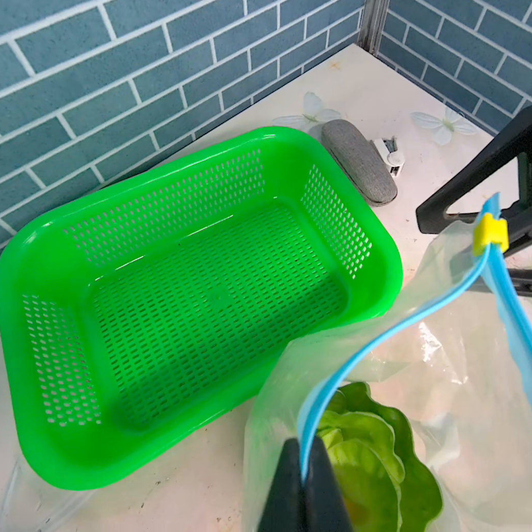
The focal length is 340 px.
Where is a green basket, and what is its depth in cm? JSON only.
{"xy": [158, 287], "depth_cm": 43.1}
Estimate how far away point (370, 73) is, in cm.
65.0
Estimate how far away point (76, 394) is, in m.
0.339
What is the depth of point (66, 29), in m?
0.347
